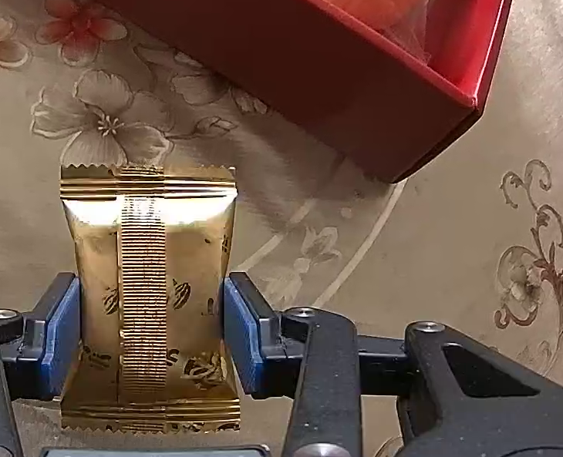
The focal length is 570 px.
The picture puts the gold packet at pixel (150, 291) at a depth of 0.14 m.
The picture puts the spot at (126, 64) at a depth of 0.23 m.
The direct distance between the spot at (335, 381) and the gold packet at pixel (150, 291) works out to 0.07 m.
